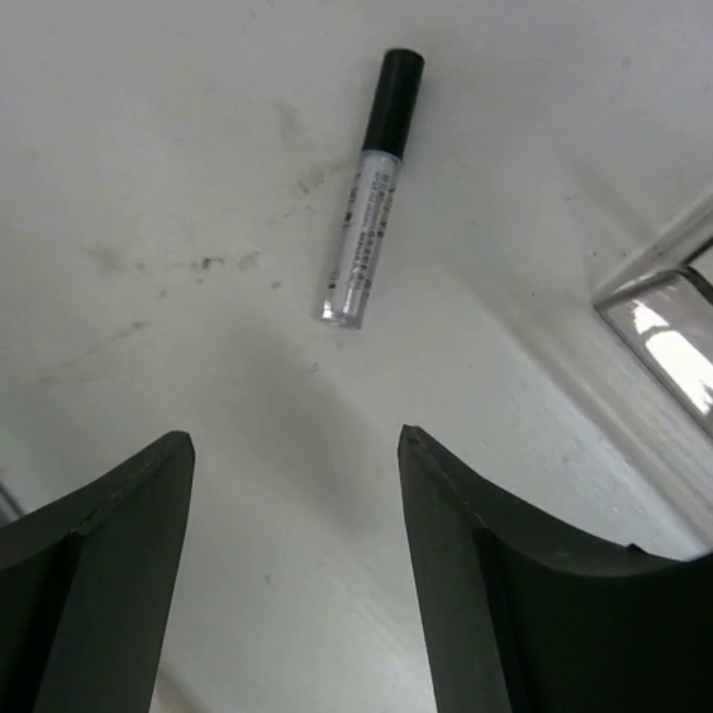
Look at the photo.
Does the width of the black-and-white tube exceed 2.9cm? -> no
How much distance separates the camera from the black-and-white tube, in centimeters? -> 19.5cm or so.
